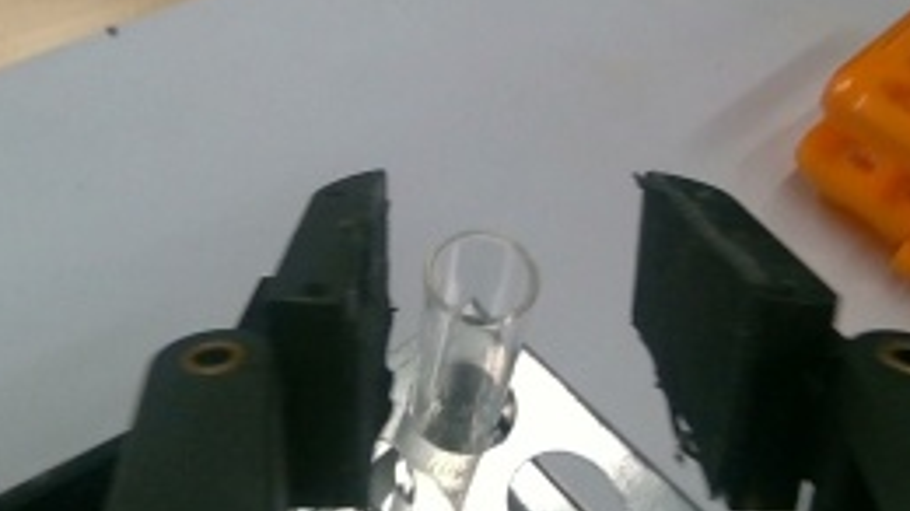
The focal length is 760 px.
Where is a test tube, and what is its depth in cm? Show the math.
Pixel: (481, 281)
Edge pixels: (423, 328), (517, 355)
Apparent size = sqrt((517 - 423)**2 + (355 - 328)**2) = 98 px
Real size ~ 1.1 cm
Depth = focal length * real size / apparent size = 760 * 1.1 / 98 = 8.5 cm
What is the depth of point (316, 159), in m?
0.264
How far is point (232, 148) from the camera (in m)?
0.263
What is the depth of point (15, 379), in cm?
20.0
